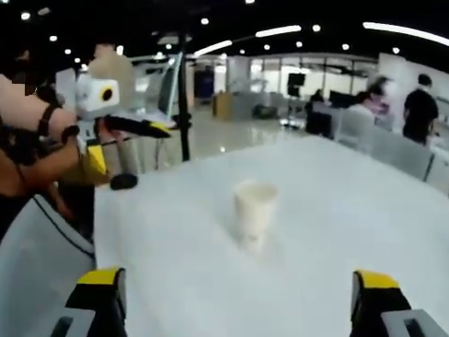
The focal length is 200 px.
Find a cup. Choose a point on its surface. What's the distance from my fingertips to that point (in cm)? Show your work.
Where the fingertips would meet: at (253, 266), depth ≈ 12.8 cm
Cup: at (257, 220), depth ≈ 31.0 cm
Forward = object depth - fingertip depth = 31.0 - 12.8 = 18.2 cm
Right of the fingertips ≈ 2.0 cm
Down from the fingertips ≈ -0.1 cm
Total distance = √(forward² + right² + down²) = √(18.2² + 2.0² + (-0.1)²) = 18.3 cm
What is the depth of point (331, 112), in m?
3.867
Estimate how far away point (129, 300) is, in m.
0.229
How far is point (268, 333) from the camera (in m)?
0.204
